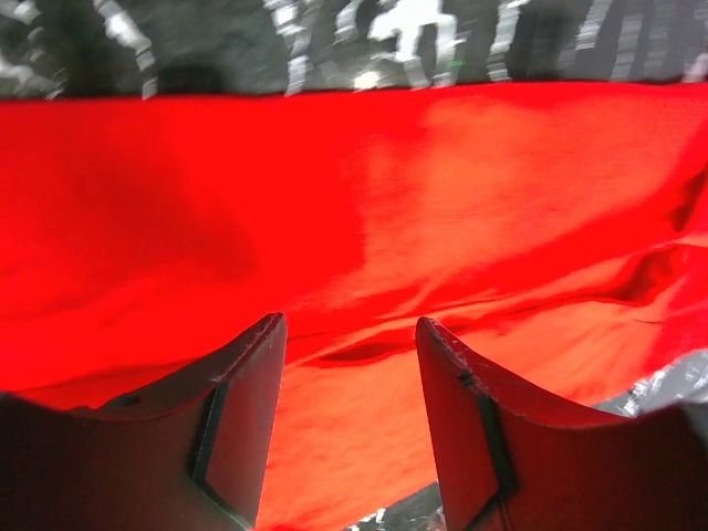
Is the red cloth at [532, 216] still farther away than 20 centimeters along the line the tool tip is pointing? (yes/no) No
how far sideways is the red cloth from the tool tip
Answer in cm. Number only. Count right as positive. 9.0
